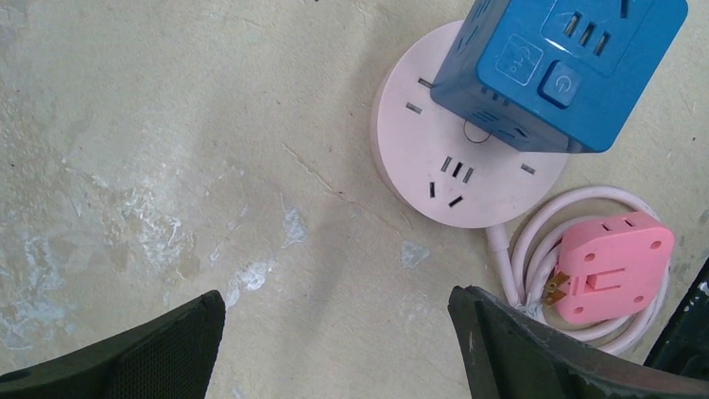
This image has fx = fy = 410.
[request] Moving forward 0.03 meters along where it's aimed, does the hand stay short of the pink round socket at <453, 179>?
A. No
B. Yes
[reply] B.
[request] Say how far the tool tip is from the pink plug at <613, 268>.
A. 0.08 meters
B. 0.60 meters
C. 0.16 meters
D. 0.31 meters
[reply] C.
[request] Compute the distance along the gripper's forward axis from the finger tips to the blue cube socket at <557, 64>.
A. 0.10 meters
B. 0.07 meters
C. 0.03 meters
D. 0.05 meters
[reply] D.
